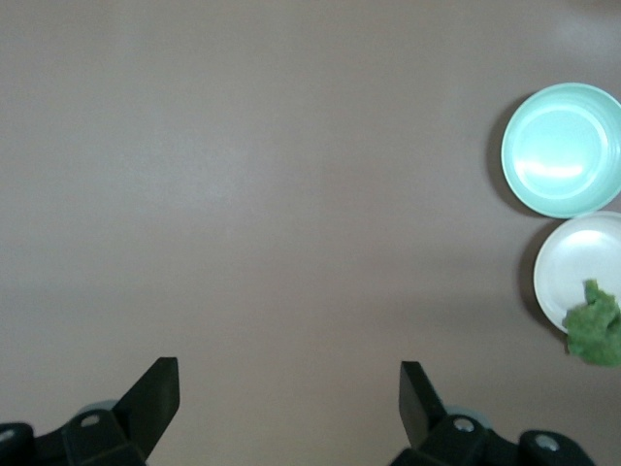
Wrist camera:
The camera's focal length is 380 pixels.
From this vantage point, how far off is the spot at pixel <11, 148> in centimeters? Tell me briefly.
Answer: 60.8 centimeters.
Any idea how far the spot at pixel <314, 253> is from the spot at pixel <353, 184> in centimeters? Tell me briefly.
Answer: I get 12.6 centimeters.
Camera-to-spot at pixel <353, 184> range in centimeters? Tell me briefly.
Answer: Close to 59.8 centimeters.
